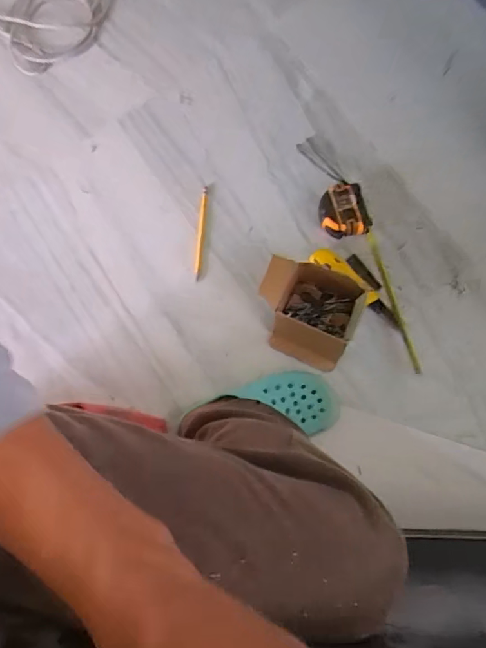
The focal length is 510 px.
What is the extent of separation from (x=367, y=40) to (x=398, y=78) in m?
0.109

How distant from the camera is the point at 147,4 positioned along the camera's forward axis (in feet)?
3.567

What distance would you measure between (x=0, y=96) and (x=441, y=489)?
1.128 m

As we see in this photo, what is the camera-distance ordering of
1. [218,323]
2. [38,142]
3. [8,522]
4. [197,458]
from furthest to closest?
1. [38,142]
2. [218,323]
3. [197,458]
4. [8,522]

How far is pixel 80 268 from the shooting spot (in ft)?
3.037

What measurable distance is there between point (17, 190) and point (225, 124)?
0.419m

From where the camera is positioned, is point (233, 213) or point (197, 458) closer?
point (197, 458)

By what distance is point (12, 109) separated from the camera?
1.056 m

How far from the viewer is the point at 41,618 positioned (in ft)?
1.108

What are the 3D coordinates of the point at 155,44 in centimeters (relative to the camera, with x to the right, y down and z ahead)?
(-17.9, -56.7, 103.9)

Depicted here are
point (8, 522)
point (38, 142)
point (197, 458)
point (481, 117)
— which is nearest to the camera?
point (8, 522)

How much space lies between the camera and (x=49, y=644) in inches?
13.38

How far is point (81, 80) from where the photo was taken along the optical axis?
1.023 metres

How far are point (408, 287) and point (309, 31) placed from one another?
697mm

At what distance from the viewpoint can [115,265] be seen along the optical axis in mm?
909

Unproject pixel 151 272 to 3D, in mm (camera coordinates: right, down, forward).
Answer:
(-164, -93, 913)

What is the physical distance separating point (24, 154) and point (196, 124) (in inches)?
13.22

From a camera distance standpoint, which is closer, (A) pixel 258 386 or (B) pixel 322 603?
(B) pixel 322 603

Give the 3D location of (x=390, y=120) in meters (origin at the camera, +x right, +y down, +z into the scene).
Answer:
(0.357, -0.493, 1.240)

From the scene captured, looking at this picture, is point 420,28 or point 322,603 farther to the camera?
point 420,28

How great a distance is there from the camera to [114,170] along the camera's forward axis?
0.965m

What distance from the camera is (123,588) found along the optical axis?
215 mm

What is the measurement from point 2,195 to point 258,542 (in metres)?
0.867
